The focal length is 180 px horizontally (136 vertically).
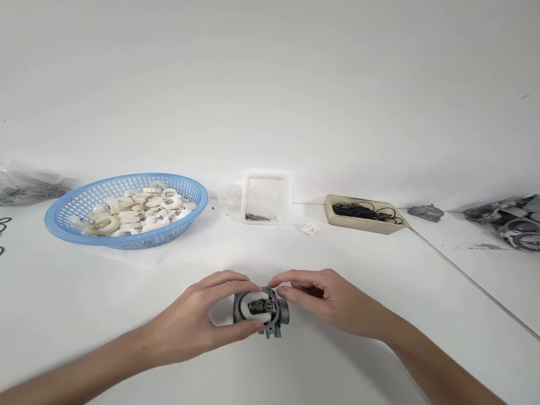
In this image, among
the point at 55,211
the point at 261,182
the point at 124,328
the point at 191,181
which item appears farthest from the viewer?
the point at 261,182

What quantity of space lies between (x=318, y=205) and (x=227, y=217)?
27.9 centimetres

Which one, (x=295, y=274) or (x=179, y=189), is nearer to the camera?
(x=295, y=274)

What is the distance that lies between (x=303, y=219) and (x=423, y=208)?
1.203 feet

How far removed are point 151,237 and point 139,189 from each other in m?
0.239

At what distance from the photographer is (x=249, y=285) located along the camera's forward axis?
0.773 ft

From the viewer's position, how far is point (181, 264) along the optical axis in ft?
1.023

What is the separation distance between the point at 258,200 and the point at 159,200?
245 mm

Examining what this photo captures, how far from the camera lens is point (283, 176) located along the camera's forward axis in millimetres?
465

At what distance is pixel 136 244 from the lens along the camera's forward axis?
0.279 m

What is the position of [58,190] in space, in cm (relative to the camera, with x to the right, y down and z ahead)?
(-58.9, -4.6, 40.6)

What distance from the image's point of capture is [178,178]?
0.425 m

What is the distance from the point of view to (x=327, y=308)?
210 millimetres

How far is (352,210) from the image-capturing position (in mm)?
523

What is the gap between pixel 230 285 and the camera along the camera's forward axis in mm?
216

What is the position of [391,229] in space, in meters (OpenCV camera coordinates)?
(0.286, 0.084, 0.481)

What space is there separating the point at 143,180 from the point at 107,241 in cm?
25.3

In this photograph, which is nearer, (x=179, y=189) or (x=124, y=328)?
(x=124, y=328)

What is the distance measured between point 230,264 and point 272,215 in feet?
0.677

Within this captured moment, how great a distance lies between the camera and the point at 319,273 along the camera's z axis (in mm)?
238

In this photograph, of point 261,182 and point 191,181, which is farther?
point 261,182

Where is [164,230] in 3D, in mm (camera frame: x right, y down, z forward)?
(-179, 63, 278)

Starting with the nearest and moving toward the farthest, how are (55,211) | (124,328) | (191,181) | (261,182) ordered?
(124,328), (55,211), (191,181), (261,182)
